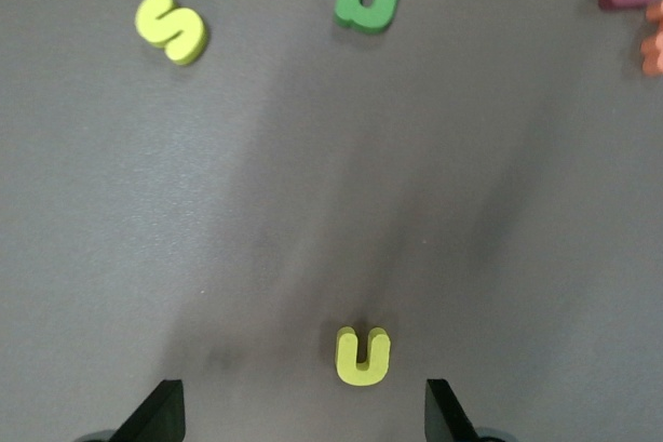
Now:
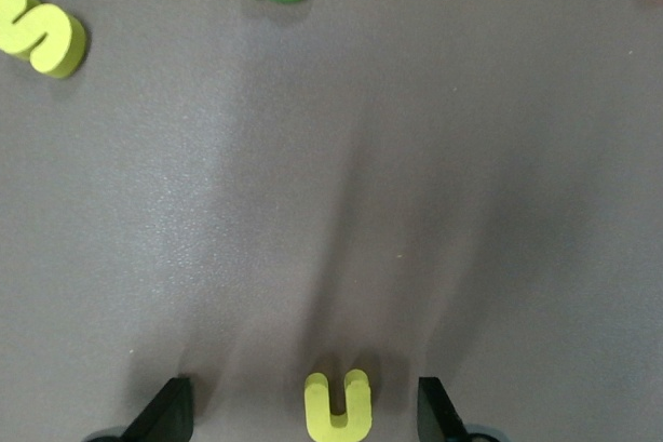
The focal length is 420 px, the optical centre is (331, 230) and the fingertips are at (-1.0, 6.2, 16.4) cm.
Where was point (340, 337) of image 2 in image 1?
[369, 302]
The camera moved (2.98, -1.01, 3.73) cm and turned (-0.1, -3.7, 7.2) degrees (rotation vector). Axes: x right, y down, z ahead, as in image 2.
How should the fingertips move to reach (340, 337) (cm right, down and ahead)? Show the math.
In image 1: (369, 302)
Lens distortion: small
With the camera's turn undone = (369, 302) rotated by (0.1, 3.7, -7.2) degrees = (405, 295)
Parallax in x = 405 − 340 = 65 px
Pixels from centre = 405 − 331 = 74 px
Depth = (focal length × move right − pixels from centre × move ahead) ÷ parallax = (420 × 2.98 − 74 × 3.73) ÷ 65 = (1251.6 − 276.02) ÷ 65 = 975.58 ÷ 65 = 15.0 cm
Right of the camera = (x − centre x) × depth ÷ focal length = (340 − 331) × 15.0 ÷ 420 = 0.3 cm
Down from the camera = (y − centre y) × depth ÷ focal length = (337 − 230) × 15.0 ÷ 420 = 3.8 cm
Offset = (right, down, depth) − fingertips = (0.3, 3.8, 15.0) − (-1.0, 6.2, 16.4) = (1.3, -2.4, -1.4) cm
Would closing now pinch that exact spot? no
